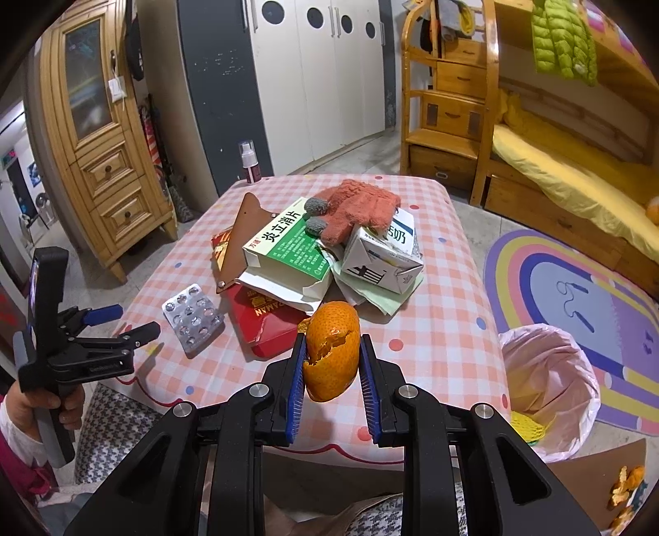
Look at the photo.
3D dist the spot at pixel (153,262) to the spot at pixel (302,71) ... 136 cm
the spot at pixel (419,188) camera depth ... 43 cm
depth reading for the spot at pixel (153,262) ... 106 cm
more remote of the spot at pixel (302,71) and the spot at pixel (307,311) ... the spot at pixel (302,71)
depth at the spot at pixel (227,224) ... 39 cm
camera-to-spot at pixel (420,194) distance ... 41 cm
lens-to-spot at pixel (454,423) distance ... 7 cm
